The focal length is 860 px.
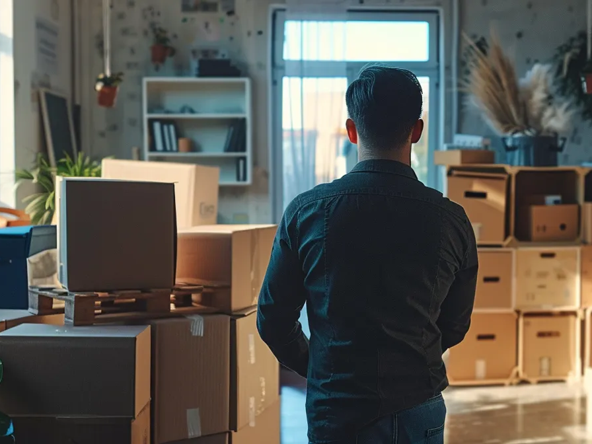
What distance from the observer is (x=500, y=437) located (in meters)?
3.91

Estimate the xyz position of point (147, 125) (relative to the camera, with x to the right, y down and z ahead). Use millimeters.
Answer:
(-1008, -660, 5992)

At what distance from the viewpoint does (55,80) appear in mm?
5745

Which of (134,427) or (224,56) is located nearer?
(134,427)

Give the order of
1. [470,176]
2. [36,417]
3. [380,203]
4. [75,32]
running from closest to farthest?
[380,203] → [36,417] → [470,176] → [75,32]

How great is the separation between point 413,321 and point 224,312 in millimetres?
1399

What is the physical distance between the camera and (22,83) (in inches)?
204

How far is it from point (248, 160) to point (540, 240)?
2.07 m

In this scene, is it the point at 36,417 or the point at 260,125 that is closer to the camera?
the point at 36,417

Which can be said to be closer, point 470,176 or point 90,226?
point 90,226

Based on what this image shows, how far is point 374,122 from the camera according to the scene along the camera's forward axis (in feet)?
4.89

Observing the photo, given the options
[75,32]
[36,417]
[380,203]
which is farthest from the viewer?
[75,32]

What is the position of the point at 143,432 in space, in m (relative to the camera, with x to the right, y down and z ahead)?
(-0.43, 0.60, 2.50)

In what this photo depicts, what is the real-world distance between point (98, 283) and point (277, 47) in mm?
3921

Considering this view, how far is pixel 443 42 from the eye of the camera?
6.08m

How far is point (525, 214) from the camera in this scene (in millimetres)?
5287

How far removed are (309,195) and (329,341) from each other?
10.1 inches

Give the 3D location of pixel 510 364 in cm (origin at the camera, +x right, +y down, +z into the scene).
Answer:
(128, 85, 505)

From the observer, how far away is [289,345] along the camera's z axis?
5.37ft

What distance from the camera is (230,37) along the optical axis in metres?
6.16

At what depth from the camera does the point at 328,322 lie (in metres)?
1.49

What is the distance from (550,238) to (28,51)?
3320 millimetres

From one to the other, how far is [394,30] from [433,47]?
31 cm
